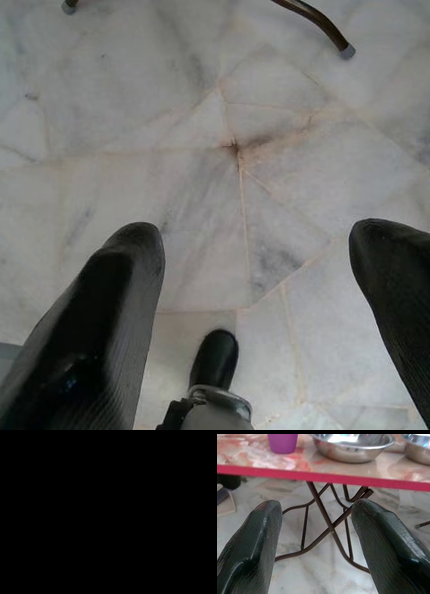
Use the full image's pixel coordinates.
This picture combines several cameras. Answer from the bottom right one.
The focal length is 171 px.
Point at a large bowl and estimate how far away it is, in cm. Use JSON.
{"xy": [350, 440], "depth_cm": 39.1}
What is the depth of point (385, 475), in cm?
28.4
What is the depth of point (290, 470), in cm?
28.4
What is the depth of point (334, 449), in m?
0.300
